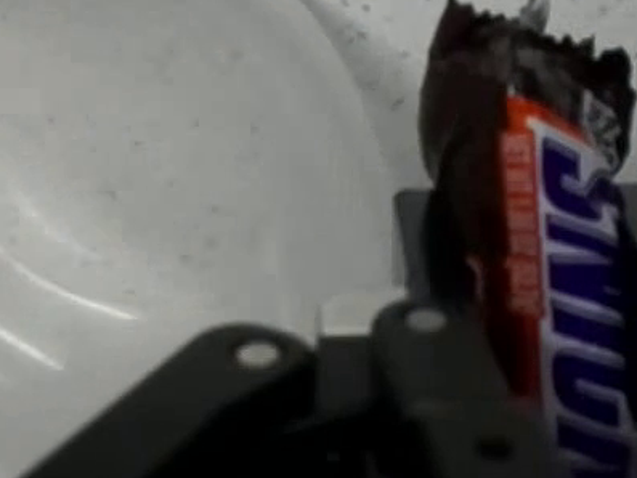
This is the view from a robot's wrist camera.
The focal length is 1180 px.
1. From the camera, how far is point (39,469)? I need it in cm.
around 10.4 centimetres
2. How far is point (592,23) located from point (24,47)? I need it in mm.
around 156 millimetres
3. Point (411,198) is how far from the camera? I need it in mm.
around 173 millimetres
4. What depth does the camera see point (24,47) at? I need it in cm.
around 32.9 centimetres
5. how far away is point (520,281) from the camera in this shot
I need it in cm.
around 14.9 centimetres
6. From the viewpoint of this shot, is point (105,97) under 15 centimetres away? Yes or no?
no
